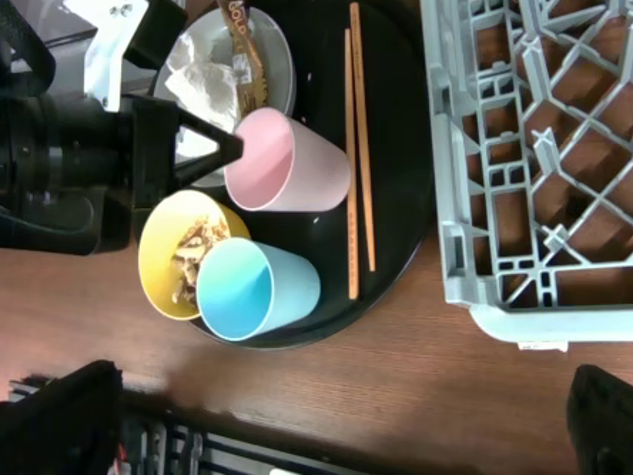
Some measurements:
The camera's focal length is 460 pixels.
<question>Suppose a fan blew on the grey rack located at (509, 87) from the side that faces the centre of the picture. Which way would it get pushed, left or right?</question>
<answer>right</answer>
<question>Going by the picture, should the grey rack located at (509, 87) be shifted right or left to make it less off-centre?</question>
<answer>left</answer>
